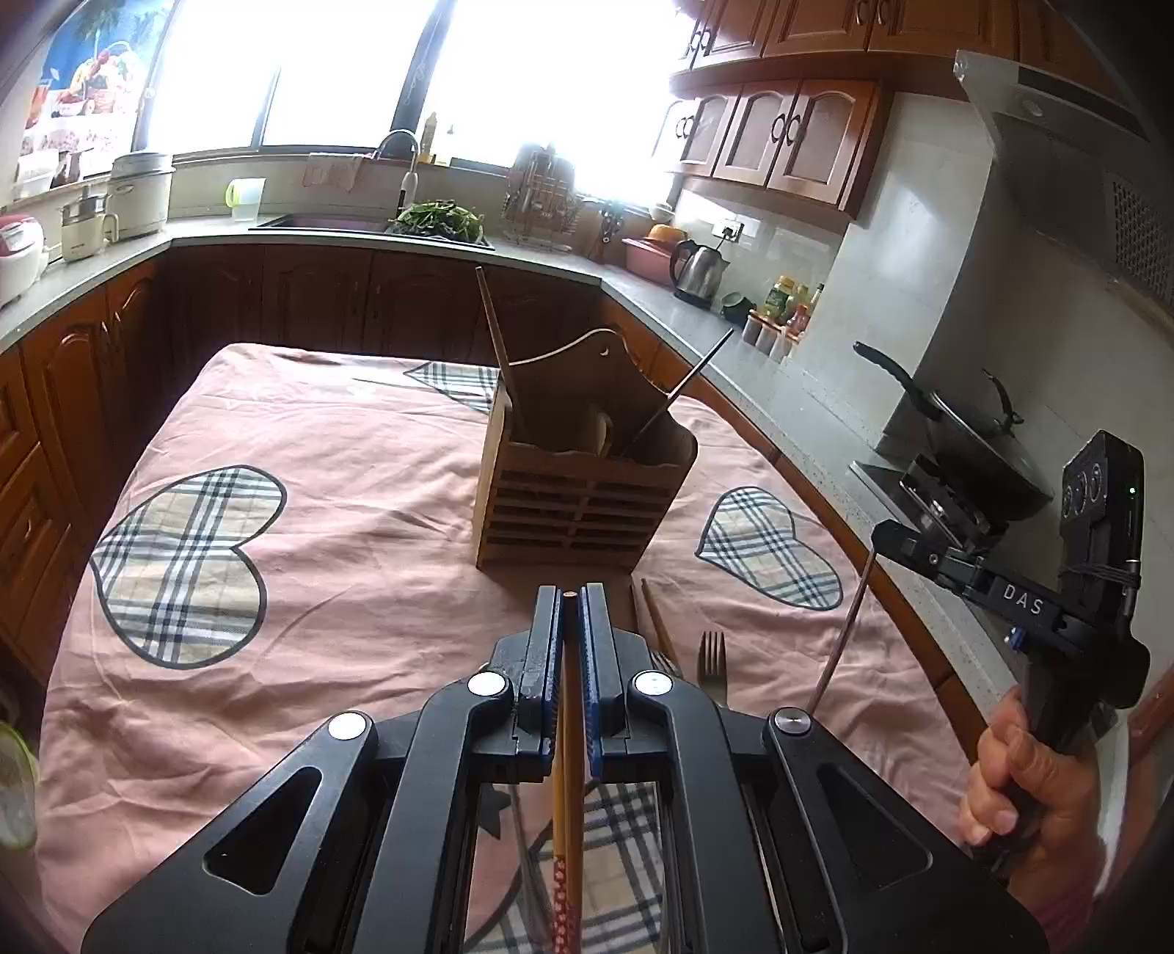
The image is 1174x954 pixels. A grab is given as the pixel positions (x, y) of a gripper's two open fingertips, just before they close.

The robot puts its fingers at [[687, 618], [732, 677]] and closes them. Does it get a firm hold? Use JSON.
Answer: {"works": false, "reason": "slips"}

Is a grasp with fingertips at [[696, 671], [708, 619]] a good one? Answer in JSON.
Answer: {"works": false, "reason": "slips"}

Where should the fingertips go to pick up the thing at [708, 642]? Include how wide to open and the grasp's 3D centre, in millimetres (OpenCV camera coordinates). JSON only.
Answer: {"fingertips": [[688, 649], [731, 652]], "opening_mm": 42, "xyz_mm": [118, 137, 337]}

